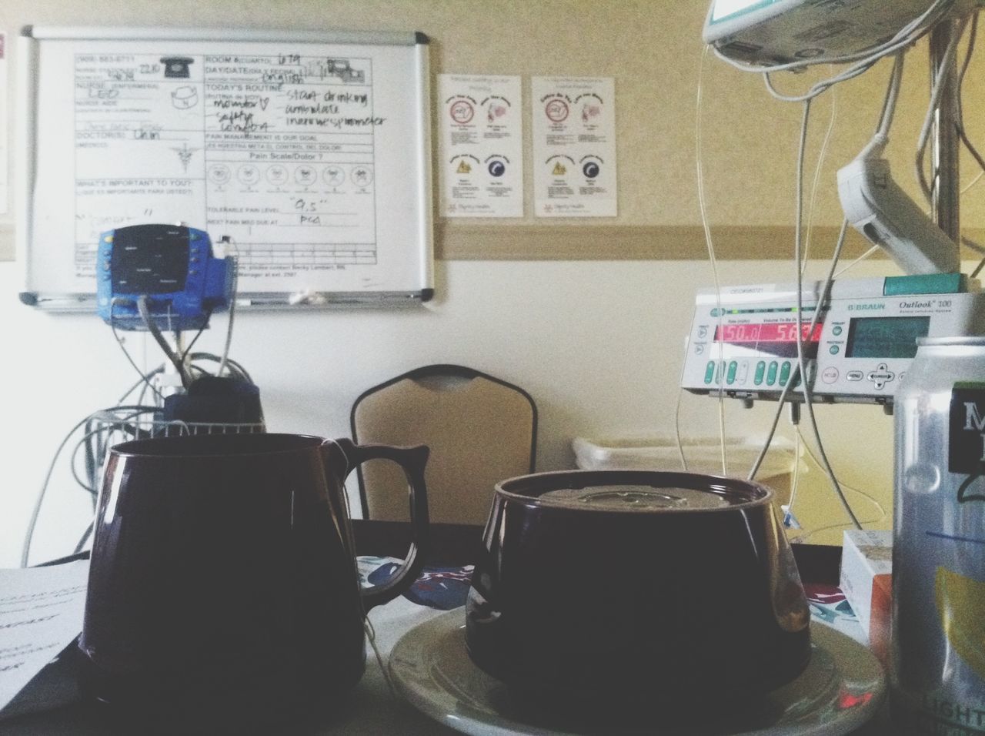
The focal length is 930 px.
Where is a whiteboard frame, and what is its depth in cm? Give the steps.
Pixel: (222, 35)
Opposite edges: (18, 135), (432, 176)
Size in the image = sqrt((432 - 18)^2 + (176 - 135)^2) = 416 px
True size: about 91.6 cm
Depth = focal length * true size / size in the image = 930 * 91.6 / 416 = 204.8 cm
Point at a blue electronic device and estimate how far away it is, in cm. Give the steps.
Pixel: (161, 277)
Opposite edges: (97, 273), (232, 282)
Size in the image = sqrt((232 - 97)^2 + (282 - 273)^2) = 135 px
True size: about 23.4 cm
Depth = focal length * true size / size in the image = 930 * 23.4 / 135 = 161.2 cm
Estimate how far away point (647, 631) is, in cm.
71.5
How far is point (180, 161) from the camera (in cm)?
206.2
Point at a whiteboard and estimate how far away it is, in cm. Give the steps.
Pixel: (231, 157)
Opposite edges: (21, 139), (429, 175)
Size in the image = sqrt((429 - 21)^2 + (175 - 139)^2) = 410 px
True size: about 90.8 cm
Depth = focal length * true size / size in the image = 930 * 90.8 / 410 = 206.0 cm
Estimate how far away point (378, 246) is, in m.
2.092
